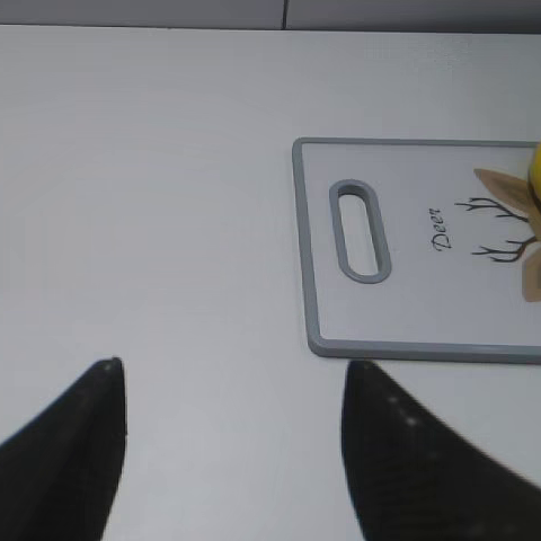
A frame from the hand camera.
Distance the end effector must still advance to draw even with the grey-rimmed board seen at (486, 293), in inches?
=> 10.6
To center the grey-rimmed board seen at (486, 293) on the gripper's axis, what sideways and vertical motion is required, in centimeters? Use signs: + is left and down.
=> [-18.8, 9.7]
